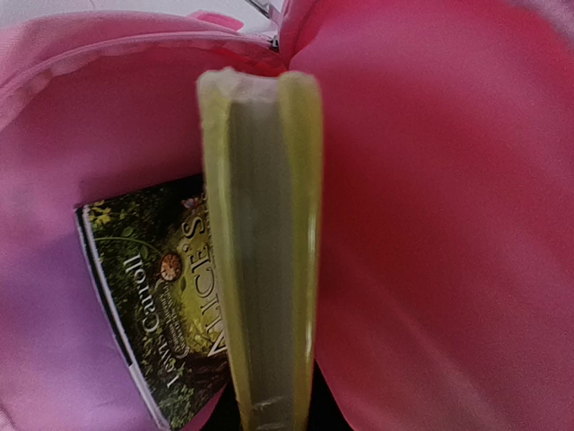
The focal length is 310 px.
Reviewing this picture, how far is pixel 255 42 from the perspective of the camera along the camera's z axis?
0.157 m

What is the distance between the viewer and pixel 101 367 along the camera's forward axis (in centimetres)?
12.5

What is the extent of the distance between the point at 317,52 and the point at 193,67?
63 millimetres

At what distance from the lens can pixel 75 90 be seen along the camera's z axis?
4.14 inches

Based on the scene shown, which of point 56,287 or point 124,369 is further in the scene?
point 124,369

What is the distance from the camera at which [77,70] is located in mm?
101

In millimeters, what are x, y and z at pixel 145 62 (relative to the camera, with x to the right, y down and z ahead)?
(-63, -69, 123)

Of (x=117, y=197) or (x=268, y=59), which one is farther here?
(x=268, y=59)

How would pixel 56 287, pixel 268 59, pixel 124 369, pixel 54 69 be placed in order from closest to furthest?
1. pixel 54 69
2. pixel 56 287
3. pixel 124 369
4. pixel 268 59

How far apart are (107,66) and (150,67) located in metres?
0.022

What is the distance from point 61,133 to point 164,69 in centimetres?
5.8

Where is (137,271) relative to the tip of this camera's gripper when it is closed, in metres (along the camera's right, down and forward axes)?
(-0.071, -0.021, 0.045)

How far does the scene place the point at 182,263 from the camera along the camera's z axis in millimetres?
155

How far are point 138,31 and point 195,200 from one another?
89 mm

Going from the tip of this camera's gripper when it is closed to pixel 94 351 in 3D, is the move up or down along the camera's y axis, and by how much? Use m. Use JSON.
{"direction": "down", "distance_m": 0.020}

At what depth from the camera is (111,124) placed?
4.81 inches

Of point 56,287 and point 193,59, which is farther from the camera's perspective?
point 193,59

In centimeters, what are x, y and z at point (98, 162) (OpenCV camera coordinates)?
(-8.3, -2.2, 12.2)

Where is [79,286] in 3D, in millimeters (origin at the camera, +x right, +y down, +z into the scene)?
(-95, 37, 121)

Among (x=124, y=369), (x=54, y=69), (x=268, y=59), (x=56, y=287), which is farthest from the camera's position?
(x=268, y=59)

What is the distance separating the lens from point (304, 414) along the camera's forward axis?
0.196 ft

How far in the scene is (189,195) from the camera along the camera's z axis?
6.01 inches

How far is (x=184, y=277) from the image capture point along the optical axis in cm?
15.6

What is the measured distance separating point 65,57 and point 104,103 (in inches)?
1.16

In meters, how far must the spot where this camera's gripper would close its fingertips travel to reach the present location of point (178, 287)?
0.082

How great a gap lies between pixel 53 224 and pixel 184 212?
67 mm
